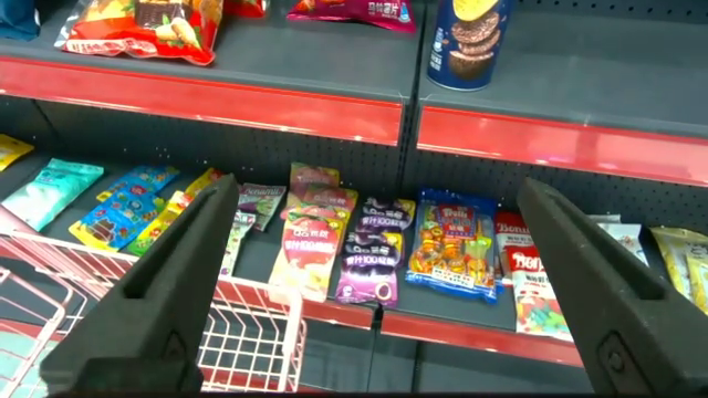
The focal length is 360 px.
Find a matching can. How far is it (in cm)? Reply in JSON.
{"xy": [472, 20], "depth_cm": 30.6}
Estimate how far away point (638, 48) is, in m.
0.43
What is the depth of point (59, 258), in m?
0.50
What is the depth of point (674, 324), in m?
0.07
